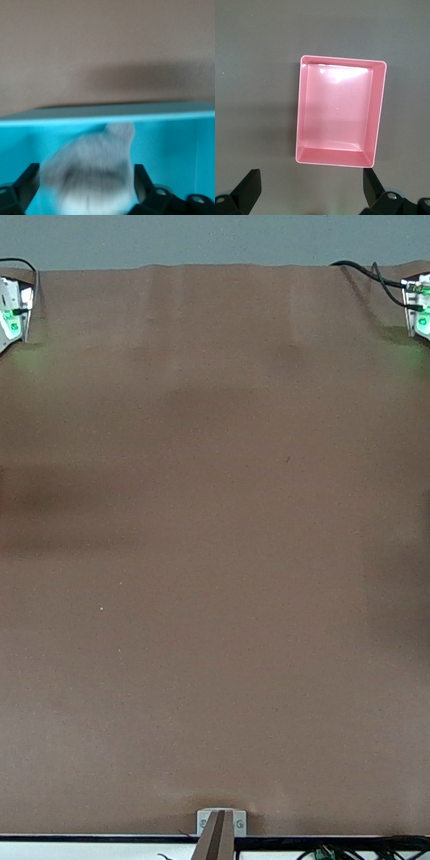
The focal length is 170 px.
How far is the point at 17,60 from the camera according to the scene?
21.3 cm

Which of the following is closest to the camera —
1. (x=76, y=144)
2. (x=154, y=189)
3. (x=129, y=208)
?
(x=154, y=189)

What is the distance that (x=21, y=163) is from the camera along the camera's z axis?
0.205 metres

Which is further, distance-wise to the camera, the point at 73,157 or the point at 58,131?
the point at 58,131

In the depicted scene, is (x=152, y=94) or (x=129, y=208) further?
(x=152, y=94)

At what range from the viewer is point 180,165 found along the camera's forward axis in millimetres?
235

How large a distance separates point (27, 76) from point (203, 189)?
10.49 inches

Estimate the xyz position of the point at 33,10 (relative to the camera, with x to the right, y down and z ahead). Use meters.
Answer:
(-0.090, -0.118, 0.204)

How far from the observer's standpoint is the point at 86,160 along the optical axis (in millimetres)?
165

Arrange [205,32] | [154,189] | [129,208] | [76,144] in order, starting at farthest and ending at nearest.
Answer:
[205,32]
[76,144]
[129,208]
[154,189]

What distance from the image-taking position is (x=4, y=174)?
174 millimetres

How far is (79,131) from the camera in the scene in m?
0.226

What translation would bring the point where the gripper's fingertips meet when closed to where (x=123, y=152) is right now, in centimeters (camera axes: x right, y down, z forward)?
(3.7, -1.7, 2.1)

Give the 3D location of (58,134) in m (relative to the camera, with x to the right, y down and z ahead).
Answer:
(-0.065, 0.036, 0.227)

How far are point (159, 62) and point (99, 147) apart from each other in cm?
12.3

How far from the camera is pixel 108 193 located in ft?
0.483

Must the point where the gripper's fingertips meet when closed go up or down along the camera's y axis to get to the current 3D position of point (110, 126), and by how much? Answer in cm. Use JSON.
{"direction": "up", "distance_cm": 4.2}

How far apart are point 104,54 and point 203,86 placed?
0.415 feet

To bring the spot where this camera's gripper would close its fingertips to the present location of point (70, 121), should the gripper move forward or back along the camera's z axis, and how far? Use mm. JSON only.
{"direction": "back", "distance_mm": 45}

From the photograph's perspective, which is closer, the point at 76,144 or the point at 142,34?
the point at 76,144

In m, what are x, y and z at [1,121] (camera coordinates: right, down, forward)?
(-0.078, 0.010, 0.122)

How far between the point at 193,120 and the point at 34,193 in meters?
0.196

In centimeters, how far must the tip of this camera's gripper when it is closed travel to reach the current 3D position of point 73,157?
2.1

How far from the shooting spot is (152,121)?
0.223m

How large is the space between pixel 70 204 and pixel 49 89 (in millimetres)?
135

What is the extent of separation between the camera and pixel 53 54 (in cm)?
21.1

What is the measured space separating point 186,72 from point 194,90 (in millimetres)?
24
